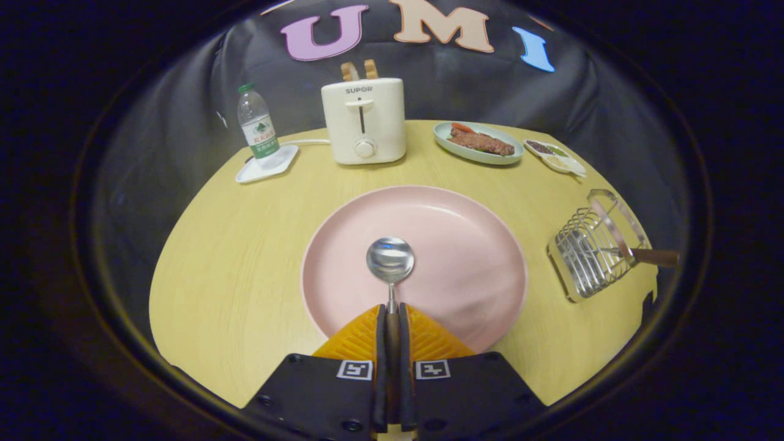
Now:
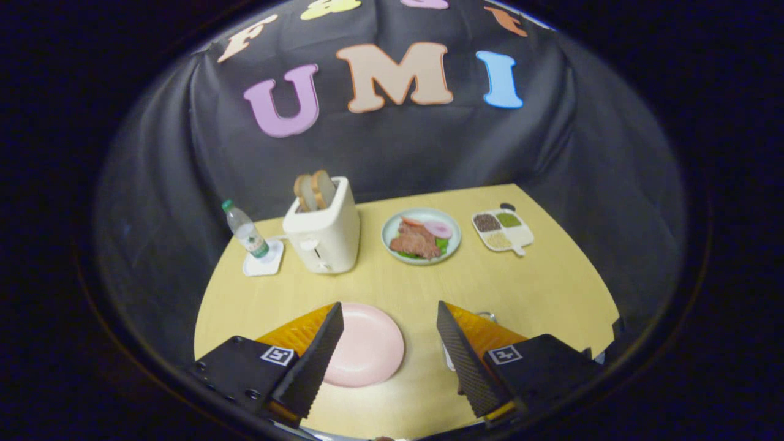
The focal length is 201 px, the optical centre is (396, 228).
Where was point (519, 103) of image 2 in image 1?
[552, 69]
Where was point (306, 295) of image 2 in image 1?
[328, 191]
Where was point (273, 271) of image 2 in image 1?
[280, 171]
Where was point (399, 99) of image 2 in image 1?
[445, 39]
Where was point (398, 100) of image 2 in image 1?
[443, 40]
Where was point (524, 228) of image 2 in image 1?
[574, 161]
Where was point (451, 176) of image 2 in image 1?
[491, 113]
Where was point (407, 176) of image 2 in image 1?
[446, 104]
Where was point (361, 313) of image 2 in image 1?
[427, 203]
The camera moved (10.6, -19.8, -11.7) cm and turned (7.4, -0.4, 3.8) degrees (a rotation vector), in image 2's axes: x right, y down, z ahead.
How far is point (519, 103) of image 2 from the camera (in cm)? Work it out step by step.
In image 1: (552, 69)
Lens distortion: too large to triangulate
Depth by eye ≈ 50.4 cm
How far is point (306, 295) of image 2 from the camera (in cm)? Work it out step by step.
In image 1: (328, 191)
Lens distortion: too large to triangulate
Depth by eye ≈ 41.0 cm
